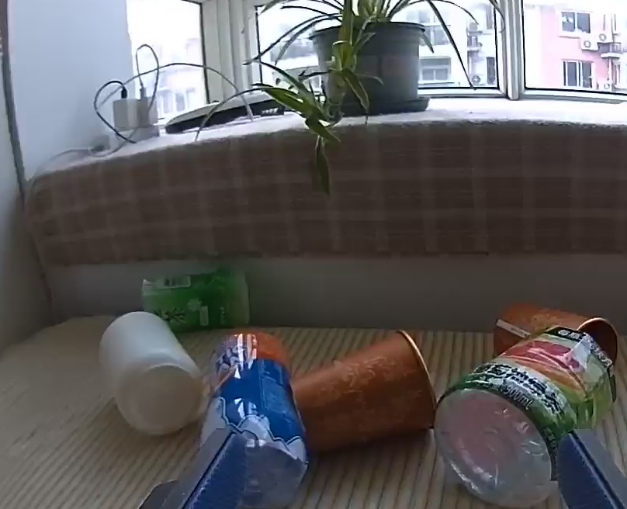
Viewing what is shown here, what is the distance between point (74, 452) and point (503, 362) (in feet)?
1.076

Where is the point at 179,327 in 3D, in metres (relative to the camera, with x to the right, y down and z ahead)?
(-0.142, 0.072, 0.485)

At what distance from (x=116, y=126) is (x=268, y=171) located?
1.341ft

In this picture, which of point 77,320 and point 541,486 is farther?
point 77,320

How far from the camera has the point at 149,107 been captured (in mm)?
759

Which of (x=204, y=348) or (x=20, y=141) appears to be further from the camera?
(x=20, y=141)

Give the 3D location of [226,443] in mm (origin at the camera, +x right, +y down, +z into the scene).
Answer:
(-22, 43, 104)

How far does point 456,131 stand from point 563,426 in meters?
0.290

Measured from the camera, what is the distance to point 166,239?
1.786ft

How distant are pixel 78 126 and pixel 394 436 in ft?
2.226

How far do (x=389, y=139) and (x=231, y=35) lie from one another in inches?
36.81

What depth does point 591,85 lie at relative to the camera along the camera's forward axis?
1.019 metres

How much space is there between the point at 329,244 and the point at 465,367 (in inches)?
7.42

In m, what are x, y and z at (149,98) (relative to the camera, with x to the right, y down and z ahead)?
(-0.287, -0.266, 0.755)

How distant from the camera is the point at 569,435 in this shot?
3.65 inches

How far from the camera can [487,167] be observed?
41.3 cm

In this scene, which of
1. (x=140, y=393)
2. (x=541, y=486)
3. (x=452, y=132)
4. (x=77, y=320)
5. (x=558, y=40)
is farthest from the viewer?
(x=558, y=40)

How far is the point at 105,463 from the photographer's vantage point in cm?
31.5

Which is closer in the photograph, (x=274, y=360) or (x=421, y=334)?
(x=274, y=360)

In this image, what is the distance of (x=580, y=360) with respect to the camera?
23.9cm

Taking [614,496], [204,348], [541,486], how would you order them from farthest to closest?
[204,348]
[541,486]
[614,496]

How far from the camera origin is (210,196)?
0.508 meters

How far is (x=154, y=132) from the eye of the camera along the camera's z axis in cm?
77.7
